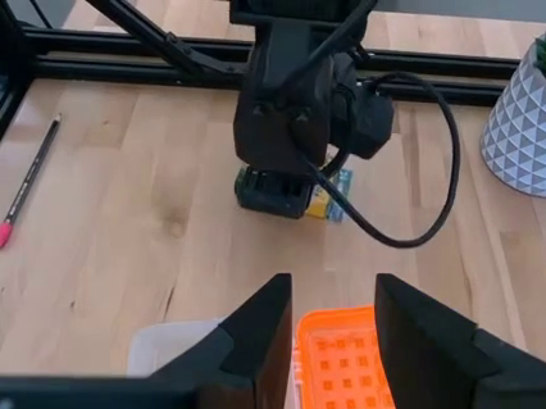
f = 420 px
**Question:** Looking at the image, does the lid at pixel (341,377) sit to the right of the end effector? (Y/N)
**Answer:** Y.

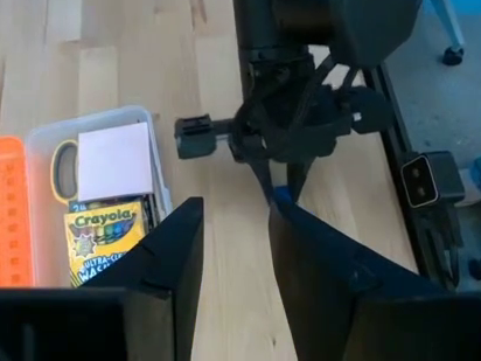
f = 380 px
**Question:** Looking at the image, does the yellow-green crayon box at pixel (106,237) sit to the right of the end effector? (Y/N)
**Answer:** N.

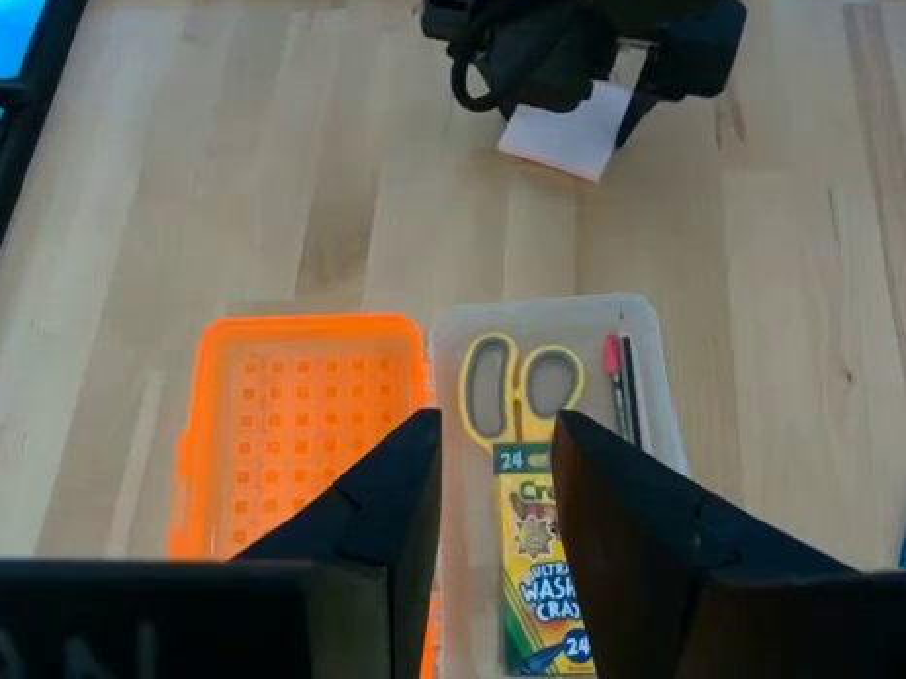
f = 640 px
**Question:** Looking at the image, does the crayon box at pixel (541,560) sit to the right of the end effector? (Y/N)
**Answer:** Y.

